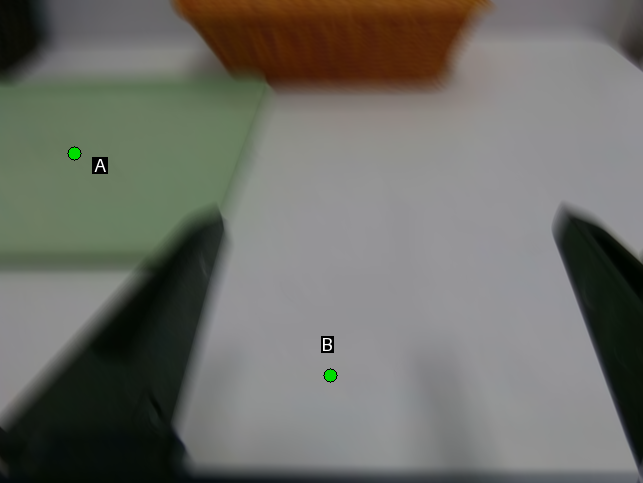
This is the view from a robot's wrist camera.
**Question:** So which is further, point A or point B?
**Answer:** point A

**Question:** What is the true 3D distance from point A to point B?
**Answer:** around 302 mm

